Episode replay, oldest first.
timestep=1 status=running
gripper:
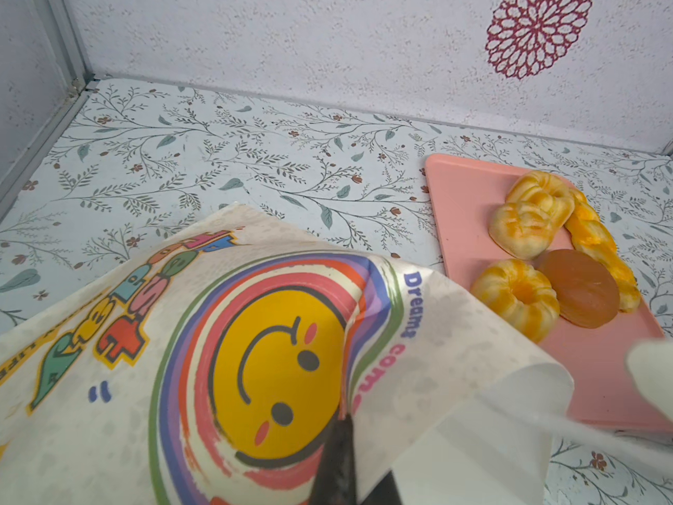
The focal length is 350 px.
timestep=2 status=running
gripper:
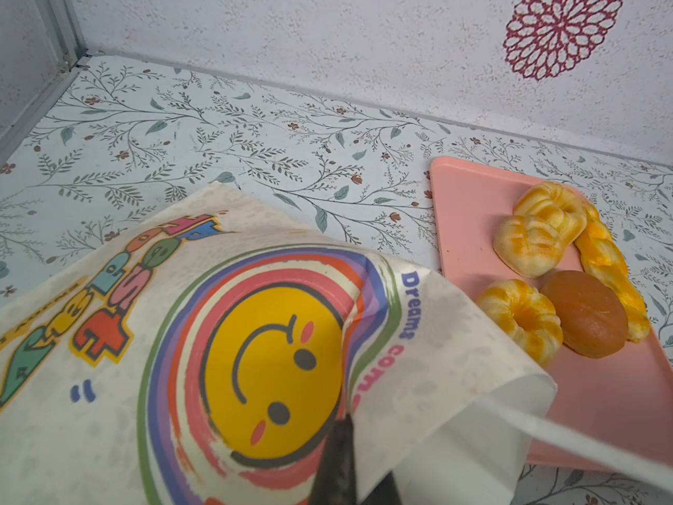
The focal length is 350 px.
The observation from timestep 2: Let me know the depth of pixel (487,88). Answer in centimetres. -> Depth: 60.4 centimetres.
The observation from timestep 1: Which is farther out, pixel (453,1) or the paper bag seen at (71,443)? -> Pixel (453,1) sits farther back.
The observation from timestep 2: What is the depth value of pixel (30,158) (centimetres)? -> Estimated at 39.8 centimetres.
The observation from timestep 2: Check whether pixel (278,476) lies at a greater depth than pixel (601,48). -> No
